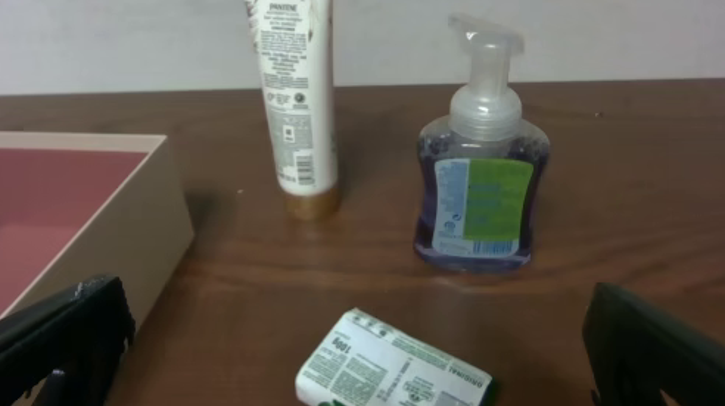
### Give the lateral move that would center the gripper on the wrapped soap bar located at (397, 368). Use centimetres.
2.3 centimetres to the right.

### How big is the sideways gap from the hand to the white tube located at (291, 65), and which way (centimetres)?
4.2 centimetres to the left.

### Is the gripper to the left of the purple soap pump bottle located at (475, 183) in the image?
Yes.

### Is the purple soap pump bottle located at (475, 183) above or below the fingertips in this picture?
Above.

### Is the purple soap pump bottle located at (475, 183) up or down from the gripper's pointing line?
Down.

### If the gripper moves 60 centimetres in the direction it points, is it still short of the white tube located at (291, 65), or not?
No.

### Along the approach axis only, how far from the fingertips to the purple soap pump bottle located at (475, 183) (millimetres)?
183 millimetres.

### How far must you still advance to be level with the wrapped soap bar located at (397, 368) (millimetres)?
100 millimetres.

